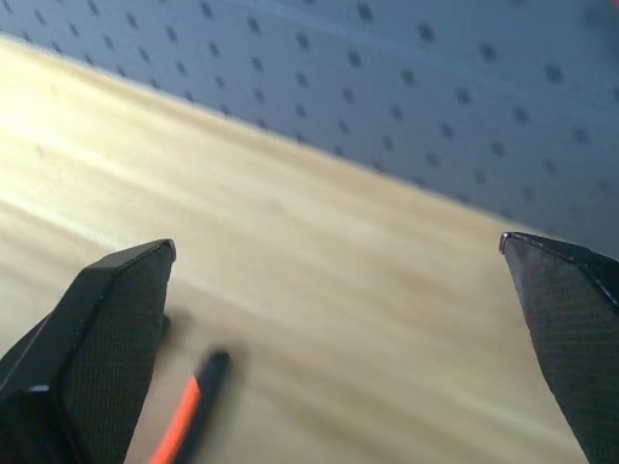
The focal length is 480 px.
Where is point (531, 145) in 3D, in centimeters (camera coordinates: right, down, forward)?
(10.9, -4.3, 23.7)

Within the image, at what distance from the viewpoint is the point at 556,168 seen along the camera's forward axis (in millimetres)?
242

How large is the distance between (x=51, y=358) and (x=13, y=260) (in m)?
0.230

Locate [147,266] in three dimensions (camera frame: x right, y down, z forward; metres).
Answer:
(-0.031, 0.006, 0.090)

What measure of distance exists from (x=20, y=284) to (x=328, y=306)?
16.3 centimetres

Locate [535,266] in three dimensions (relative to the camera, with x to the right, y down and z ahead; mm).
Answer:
(44, 7, 95)

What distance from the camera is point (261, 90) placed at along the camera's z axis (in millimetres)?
275

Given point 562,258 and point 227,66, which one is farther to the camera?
point 227,66

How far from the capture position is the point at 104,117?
0.301 metres

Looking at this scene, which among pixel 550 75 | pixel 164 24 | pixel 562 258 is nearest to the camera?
pixel 562 258

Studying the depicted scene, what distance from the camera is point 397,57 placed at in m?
0.220

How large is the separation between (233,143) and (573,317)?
24.6 centimetres

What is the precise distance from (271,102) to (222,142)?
1.66 inches

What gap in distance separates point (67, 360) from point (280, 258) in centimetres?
20.4

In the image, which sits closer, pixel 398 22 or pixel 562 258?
pixel 562 258

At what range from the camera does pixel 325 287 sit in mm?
259

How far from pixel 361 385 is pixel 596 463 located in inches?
6.39

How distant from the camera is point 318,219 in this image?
0.915 ft

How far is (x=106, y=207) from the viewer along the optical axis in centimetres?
27.3

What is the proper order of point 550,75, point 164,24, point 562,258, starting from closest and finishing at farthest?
1. point 562,258
2. point 550,75
3. point 164,24

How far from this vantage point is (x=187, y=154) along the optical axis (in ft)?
0.962

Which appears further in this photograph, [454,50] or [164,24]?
[164,24]

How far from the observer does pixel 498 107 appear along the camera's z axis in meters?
0.224
